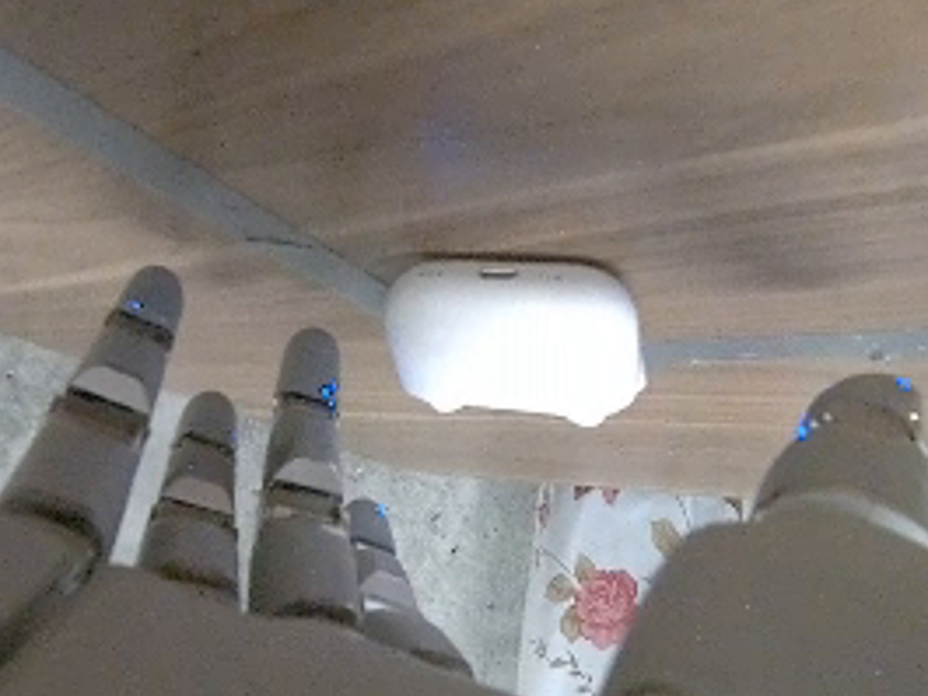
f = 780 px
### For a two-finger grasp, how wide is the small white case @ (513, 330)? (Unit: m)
Maybe 0.031 m.

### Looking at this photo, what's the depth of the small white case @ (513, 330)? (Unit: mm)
169 mm.

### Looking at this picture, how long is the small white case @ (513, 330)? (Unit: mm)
Around 57 mm, longest side.

